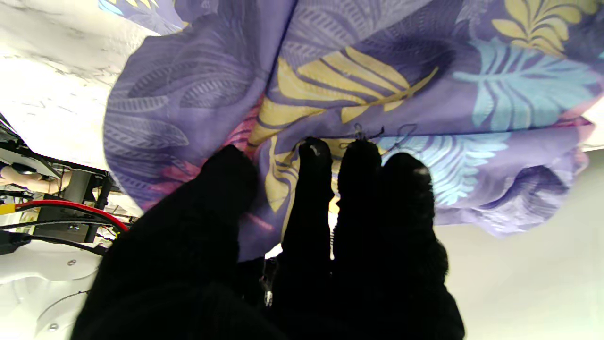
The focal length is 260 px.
Could you tell me how far apart point [30, 62] and point [95, 104] really are, in inches?
3.6 inches
Could you tell me how far apart point [463, 264] and point [62, 67] really are, in inches?
25.7 inches
Could you tell me how far apart point [569, 210] and point [571, 259] really are, in inches?
2.7 inches
Point [62, 67] vs point [124, 20]: how much deeper into the scene is the first, in inches?
3.2 inches
Is distance camera to point [30, 62] smaller than 30 inches?
yep
Is point [95, 104] farther from the camera than point [571, 259], or is it the other way around?
point [95, 104]
At what distance from the camera does point [463, 264] appear, in inches?
17.1 inches
Need depth of point [569, 210] from the camera. Use inches.
14.1 inches
